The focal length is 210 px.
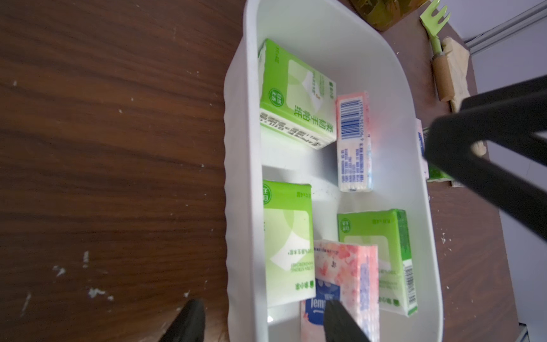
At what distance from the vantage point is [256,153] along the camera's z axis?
0.324 ft

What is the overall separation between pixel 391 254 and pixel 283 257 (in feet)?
0.302

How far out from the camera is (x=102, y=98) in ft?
0.400

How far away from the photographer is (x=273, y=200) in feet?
0.450

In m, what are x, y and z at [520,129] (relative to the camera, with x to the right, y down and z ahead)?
(0.077, -0.012, 0.069)

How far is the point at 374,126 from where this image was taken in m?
0.218

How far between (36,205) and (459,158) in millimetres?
185

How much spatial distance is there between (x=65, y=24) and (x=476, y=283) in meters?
0.623

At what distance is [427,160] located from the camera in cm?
9.1

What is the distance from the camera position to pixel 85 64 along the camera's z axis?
12.1 centimetres

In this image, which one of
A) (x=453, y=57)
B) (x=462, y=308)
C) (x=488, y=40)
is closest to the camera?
(x=462, y=308)

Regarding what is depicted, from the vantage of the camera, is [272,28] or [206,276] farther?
[272,28]

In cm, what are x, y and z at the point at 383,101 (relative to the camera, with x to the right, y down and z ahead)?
(10.6, -6.1, 21.0)

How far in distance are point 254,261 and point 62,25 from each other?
6.13 inches

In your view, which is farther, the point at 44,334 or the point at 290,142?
the point at 290,142

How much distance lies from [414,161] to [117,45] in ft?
0.770

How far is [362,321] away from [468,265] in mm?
396

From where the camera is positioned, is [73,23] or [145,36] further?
[145,36]

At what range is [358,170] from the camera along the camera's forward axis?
17.6 cm

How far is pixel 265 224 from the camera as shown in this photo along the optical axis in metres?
0.131

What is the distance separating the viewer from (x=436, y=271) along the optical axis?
171 mm

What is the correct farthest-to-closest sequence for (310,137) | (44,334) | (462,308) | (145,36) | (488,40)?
1. (488,40)
2. (462,308)
3. (310,137)
4. (145,36)
5. (44,334)

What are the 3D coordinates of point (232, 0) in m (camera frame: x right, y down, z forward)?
(-0.035, -0.134, 0.187)
